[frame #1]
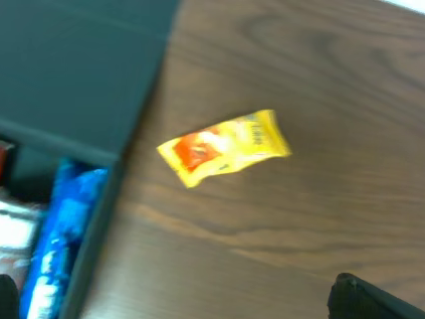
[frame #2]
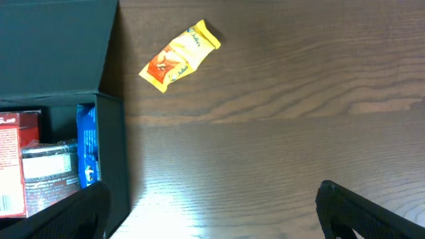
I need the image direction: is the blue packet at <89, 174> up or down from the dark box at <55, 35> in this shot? down
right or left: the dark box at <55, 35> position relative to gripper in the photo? left
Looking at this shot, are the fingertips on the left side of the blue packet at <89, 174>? No
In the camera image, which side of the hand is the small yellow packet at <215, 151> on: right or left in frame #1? right
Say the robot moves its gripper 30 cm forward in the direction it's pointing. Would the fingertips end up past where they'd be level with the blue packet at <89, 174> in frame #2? Yes
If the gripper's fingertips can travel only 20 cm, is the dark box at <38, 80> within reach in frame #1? No
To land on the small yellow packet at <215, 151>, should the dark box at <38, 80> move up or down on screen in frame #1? down
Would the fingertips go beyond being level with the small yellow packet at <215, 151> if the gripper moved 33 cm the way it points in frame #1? Yes
